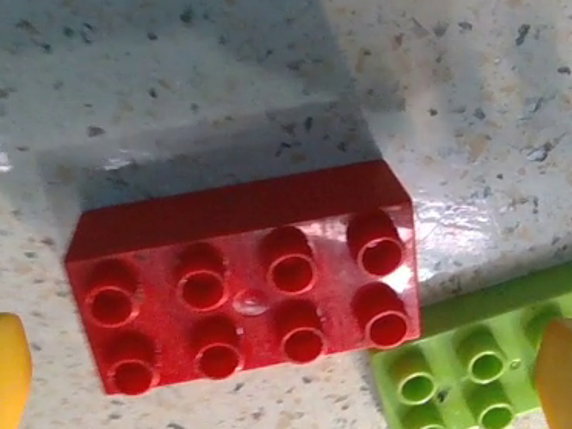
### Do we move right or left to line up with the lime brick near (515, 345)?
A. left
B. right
B. right

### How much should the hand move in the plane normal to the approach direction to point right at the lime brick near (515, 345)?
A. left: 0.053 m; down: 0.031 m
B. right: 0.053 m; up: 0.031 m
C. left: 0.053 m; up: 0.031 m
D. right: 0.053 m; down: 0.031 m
D. right: 0.053 m; down: 0.031 m

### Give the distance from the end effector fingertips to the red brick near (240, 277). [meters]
0.020 m.

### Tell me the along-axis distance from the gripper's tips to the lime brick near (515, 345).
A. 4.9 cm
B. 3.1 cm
B. 3.1 cm

